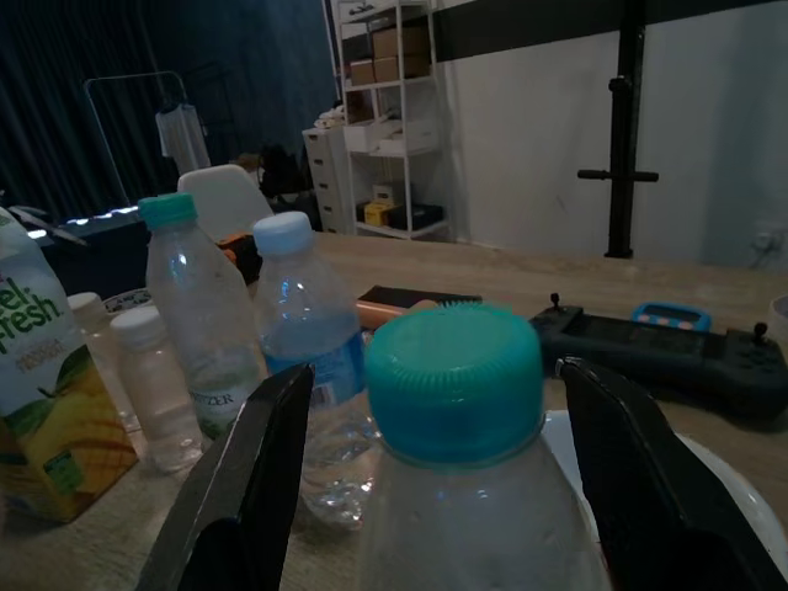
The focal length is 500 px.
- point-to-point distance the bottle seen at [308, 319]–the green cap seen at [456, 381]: 17.8 centimeters
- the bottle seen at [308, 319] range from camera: 25.6 centimeters
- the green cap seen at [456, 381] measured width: 3.4 centimeters
